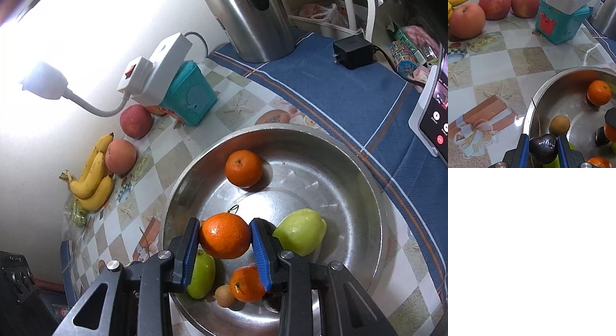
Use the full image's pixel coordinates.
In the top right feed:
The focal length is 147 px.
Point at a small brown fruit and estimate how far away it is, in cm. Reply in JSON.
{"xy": [559, 125], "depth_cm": 18.2}
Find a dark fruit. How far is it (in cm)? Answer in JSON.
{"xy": [600, 138], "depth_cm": 19.1}
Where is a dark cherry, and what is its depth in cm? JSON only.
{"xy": [544, 151], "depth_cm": 11.6}
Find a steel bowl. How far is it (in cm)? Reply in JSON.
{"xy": [536, 98], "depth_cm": 17.9}
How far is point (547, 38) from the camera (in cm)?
28.6
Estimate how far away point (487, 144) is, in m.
0.171
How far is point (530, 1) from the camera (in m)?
0.270
